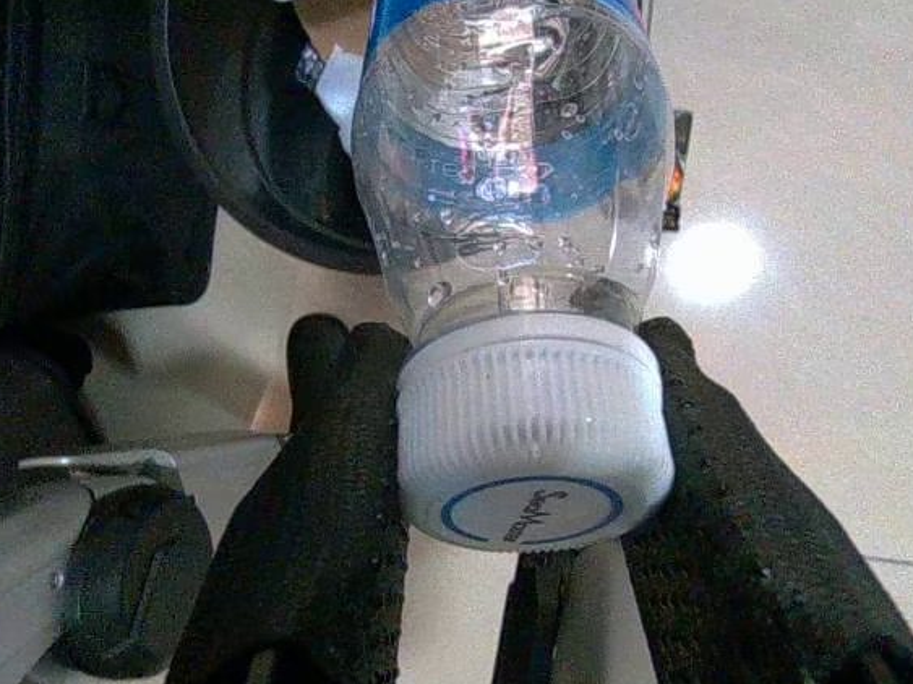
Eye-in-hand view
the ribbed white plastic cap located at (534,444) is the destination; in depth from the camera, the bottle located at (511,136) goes closer
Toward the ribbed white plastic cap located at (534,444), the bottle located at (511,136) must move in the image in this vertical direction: down.
